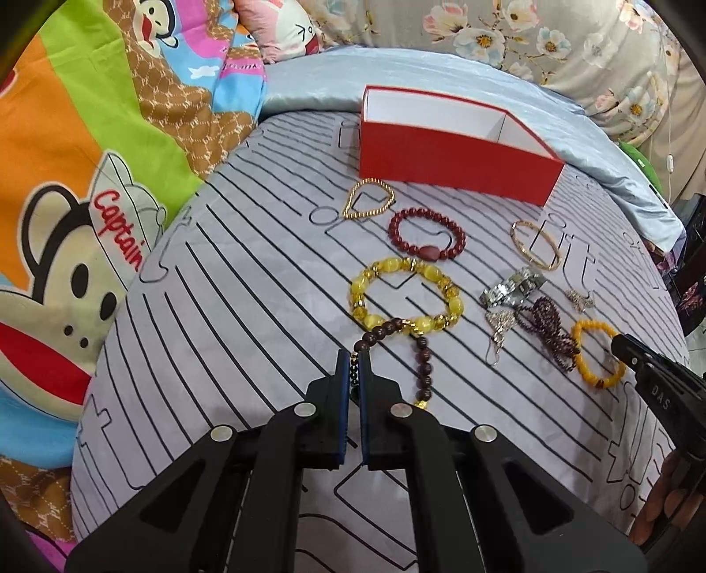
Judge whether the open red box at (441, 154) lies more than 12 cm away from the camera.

Yes

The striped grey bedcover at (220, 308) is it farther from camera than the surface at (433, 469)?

Yes

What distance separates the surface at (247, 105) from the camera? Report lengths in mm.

That's 355 mm.

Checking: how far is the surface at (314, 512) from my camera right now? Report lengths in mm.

That's 104 mm.

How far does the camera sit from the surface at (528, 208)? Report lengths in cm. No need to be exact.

Around 25 cm.

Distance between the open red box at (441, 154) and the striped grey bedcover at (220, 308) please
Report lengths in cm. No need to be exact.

Around 24 cm, point to point.

